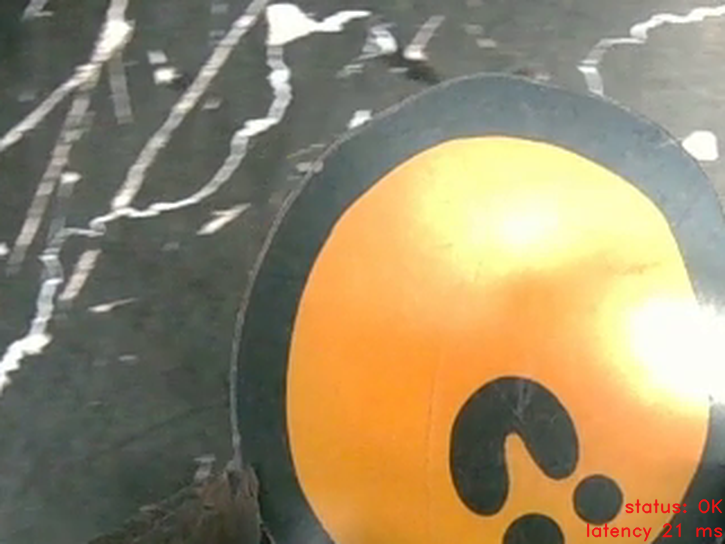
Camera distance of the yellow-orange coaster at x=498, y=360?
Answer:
146 mm
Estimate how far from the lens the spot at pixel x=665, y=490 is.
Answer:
141 mm
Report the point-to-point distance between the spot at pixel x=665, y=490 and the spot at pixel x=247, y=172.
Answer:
81 mm
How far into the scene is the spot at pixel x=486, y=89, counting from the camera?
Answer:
153 mm
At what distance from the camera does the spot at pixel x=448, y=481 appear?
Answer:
148 mm
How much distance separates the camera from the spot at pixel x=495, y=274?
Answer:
147 mm
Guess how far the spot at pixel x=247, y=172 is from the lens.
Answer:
160 mm
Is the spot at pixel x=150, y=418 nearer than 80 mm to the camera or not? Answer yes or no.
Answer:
No
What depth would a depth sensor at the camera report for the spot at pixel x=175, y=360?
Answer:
160 mm
